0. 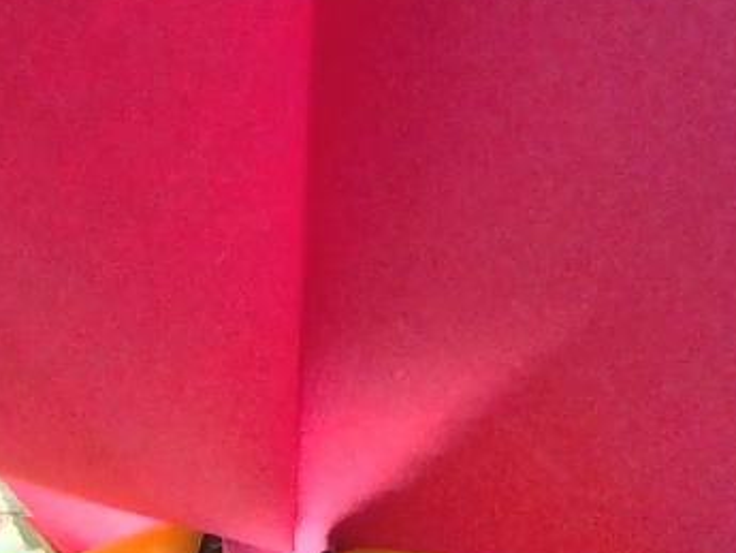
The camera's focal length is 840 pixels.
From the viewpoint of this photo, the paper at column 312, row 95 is 0.06 m away.
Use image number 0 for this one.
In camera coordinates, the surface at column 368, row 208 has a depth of 0.06 m.
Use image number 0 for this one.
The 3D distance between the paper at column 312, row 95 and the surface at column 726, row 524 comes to 0.05 m.
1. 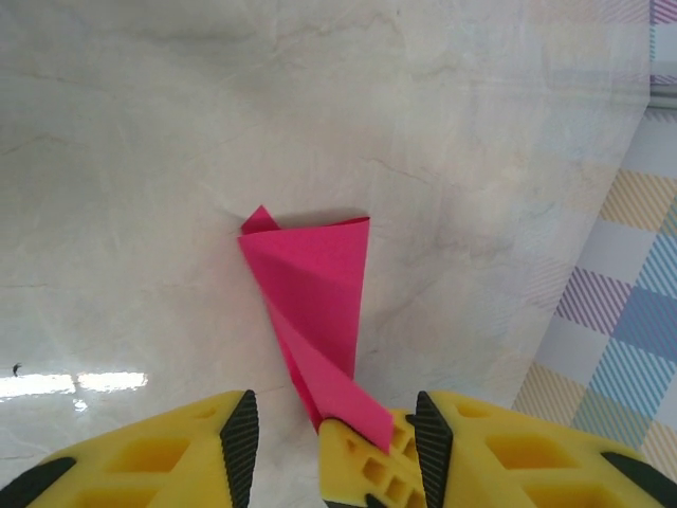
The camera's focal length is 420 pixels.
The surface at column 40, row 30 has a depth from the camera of 0.10 m.
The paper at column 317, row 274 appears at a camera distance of 0.20 m.
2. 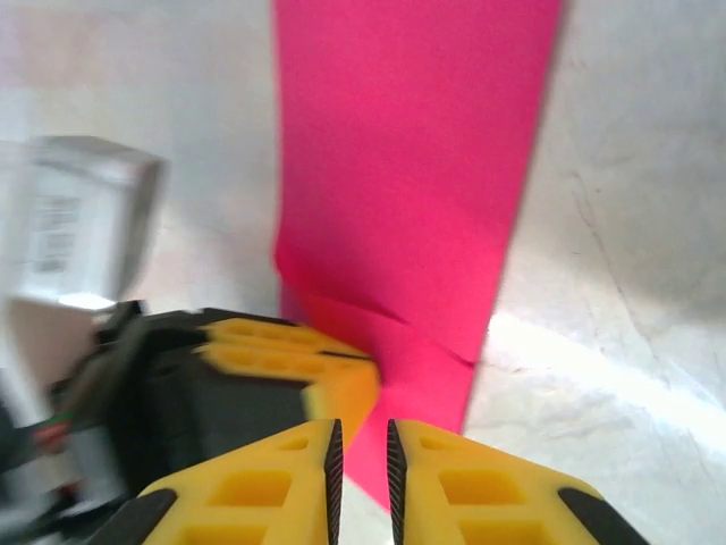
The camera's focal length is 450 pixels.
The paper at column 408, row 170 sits 0.13 m from the camera.
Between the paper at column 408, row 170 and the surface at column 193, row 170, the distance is 0.13 m.
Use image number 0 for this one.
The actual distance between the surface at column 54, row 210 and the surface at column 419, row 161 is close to 0.03 m.
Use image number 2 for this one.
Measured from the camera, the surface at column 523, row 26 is 0.10 m away.
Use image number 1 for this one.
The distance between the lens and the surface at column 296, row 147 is 0.17 m.
